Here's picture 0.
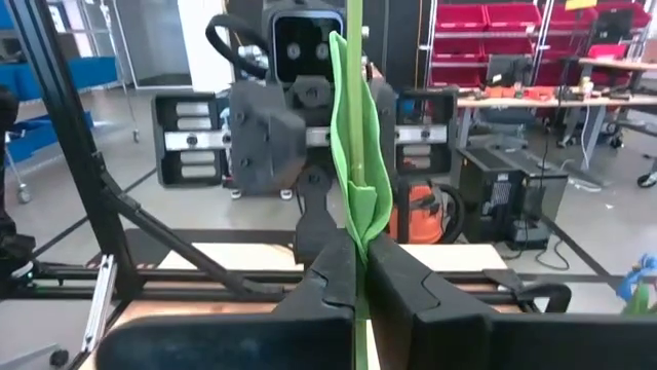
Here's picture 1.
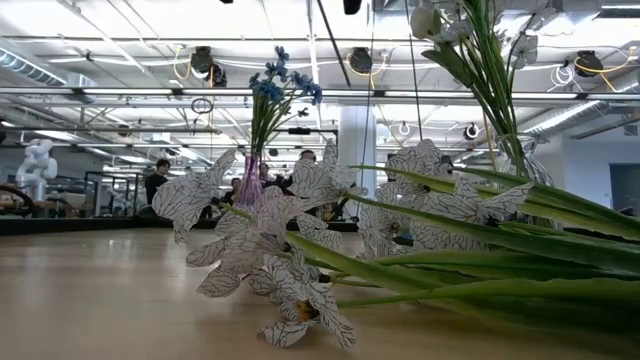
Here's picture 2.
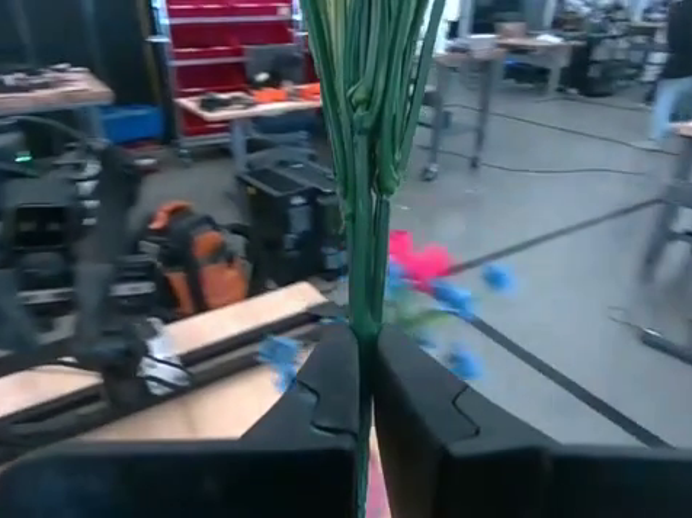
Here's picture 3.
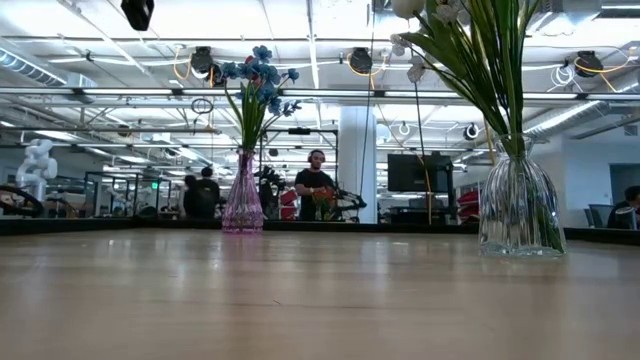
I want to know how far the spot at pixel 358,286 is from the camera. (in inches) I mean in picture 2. Somewhere near 4.0 inches.
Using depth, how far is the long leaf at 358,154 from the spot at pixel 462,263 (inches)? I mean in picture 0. It's about 26.5 inches.
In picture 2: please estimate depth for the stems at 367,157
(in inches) The camera is 3.7 inches from the stems at 367,157.
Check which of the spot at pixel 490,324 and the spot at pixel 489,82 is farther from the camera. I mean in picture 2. the spot at pixel 489,82
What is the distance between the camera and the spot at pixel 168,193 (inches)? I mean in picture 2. About 147.5 inches from the camera.
